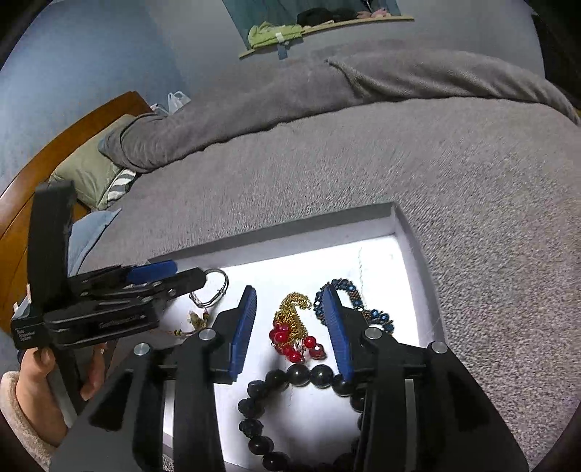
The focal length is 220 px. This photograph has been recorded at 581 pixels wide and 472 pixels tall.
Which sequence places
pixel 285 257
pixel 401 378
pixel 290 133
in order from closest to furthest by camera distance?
pixel 401 378, pixel 285 257, pixel 290 133

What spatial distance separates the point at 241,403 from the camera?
11.5 centimetres

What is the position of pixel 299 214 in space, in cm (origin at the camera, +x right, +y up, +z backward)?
(1.3, 2.5, -23.9)

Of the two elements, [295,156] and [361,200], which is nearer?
[361,200]

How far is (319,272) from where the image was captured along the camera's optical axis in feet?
0.58

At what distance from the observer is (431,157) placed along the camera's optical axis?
0.722 feet

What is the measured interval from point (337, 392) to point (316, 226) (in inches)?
4.85

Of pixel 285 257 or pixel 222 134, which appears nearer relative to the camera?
pixel 285 257

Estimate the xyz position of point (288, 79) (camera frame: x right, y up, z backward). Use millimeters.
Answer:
(2, 424, -491)

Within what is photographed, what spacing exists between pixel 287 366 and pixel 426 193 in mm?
197

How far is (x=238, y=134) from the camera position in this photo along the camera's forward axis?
55.8 cm

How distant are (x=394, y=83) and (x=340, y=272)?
454 millimetres

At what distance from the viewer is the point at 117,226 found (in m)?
0.53

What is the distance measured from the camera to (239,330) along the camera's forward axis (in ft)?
0.27

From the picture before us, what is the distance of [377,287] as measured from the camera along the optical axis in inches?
5.79

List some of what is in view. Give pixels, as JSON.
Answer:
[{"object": "blue bead bracelet", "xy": [377, 320]}, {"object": "black bead bracelet", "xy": [301, 374]}, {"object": "wooden headboard", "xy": [43, 159]}]

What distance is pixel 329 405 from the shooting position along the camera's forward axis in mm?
105

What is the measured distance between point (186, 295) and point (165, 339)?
5.6 centimetres
